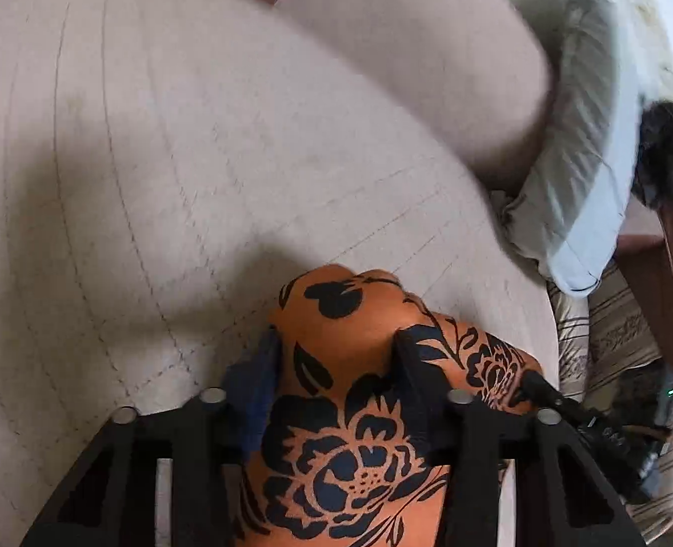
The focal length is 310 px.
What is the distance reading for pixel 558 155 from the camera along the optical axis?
12.80 inches

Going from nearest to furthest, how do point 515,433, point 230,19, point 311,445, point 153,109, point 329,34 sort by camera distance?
1. point 515,433
2. point 311,445
3. point 153,109
4. point 230,19
5. point 329,34

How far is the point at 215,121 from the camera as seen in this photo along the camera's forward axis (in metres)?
0.18

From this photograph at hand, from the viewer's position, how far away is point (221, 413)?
2.77 inches

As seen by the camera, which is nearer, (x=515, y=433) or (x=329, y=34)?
(x=515, y=433)

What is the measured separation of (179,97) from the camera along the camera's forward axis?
16.1 cm

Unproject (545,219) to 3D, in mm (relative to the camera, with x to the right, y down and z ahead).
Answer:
(283, -71, 344)

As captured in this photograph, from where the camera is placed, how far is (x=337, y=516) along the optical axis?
0.10 m

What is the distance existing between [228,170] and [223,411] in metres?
0.15

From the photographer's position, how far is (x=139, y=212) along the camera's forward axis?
0.448ft

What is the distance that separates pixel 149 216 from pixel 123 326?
2.32 inches

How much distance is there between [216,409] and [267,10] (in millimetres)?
367

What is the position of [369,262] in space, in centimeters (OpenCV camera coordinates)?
(2.4, -0.8, 23.0)

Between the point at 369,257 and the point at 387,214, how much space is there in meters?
0.05

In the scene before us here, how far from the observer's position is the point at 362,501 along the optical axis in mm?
101

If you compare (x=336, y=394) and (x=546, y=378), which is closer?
(x=336, y=394)

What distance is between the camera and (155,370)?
126mm

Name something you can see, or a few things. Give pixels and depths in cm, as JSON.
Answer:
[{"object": "pale quilted bed cover", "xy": [138, 189], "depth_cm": 13.8}, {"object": "pale grey-blue cushion", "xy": [574, 179], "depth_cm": 30.9}]
